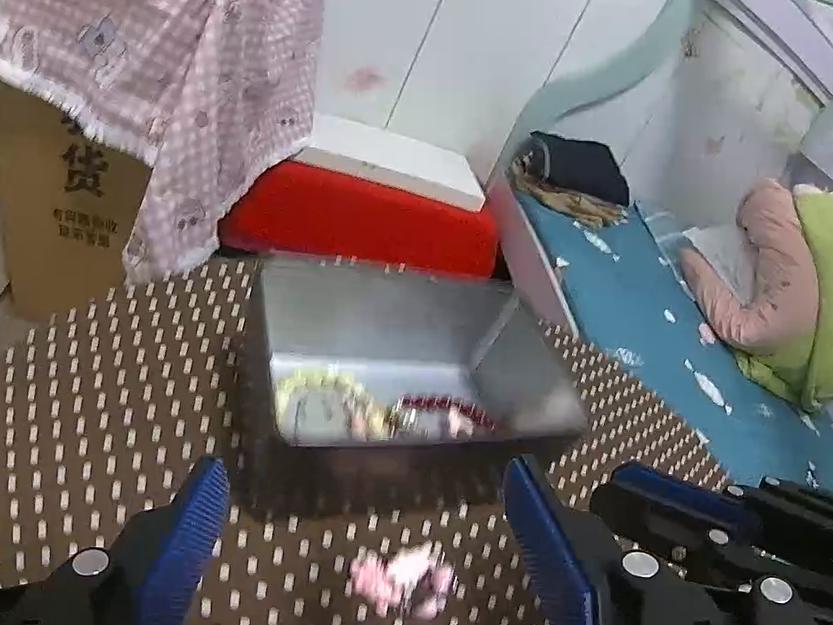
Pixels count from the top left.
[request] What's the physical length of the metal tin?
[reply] Looks like 16.9 centimeters.
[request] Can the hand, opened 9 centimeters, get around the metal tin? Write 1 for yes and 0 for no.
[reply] 0
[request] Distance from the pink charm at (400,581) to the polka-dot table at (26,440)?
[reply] I get 17.6 centimeters.
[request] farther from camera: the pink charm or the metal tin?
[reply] The metal tin sits farther back.
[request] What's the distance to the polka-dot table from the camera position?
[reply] Estimated at 18.5 centimeters.
